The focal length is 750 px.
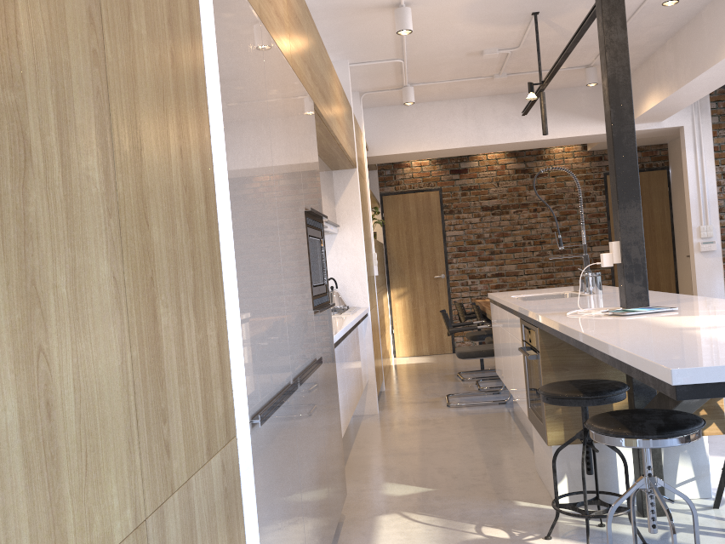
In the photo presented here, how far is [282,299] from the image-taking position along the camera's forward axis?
2352mm

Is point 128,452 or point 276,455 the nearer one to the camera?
point 128,452

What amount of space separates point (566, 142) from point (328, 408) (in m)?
5.88

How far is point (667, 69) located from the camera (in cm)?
642

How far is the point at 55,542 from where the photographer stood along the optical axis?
85 cm

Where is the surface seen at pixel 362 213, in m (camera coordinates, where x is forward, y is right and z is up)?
(6.34, 0.00, 0.49)

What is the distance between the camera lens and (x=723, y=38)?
5.26 metres

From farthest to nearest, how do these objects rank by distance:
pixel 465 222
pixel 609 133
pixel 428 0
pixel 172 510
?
1. pixel 465 222
2. pixel 428 0
3. pixel 609 133
4. pixel 172 510

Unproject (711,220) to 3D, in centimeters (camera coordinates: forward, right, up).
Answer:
(775, 357, 53)

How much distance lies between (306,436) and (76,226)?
1.75 metres

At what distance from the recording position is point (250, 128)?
2100mm

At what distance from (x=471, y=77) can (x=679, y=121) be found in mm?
2349

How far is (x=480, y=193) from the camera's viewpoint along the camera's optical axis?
9.65m

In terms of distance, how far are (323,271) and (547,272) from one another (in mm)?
6641

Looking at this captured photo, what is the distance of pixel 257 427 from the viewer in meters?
1.87

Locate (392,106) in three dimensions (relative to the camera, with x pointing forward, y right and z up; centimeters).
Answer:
(798, 32, 174)

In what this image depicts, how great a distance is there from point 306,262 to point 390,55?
3.60 meters

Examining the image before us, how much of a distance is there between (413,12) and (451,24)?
0.44 meters

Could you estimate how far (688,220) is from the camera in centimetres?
783

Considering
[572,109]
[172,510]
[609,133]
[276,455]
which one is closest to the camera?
[172,510]

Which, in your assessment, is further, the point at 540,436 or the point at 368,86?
the point at 368,86

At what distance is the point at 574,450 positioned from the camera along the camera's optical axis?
3.49m

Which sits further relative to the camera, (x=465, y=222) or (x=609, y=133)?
(x=465, y=222)
